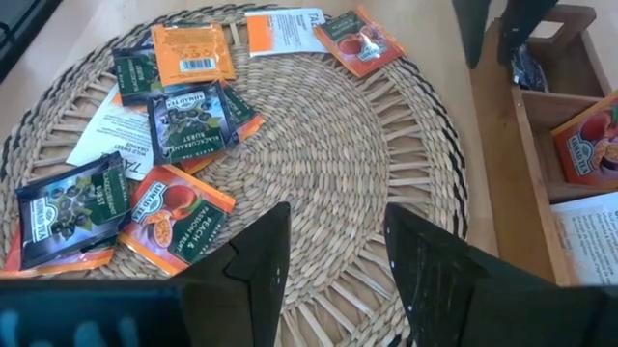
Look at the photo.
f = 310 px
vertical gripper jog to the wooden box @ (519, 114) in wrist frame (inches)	up 0.6
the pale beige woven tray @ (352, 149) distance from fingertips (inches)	6.3
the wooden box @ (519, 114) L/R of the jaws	right
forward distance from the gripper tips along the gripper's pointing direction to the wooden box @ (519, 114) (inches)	5.1
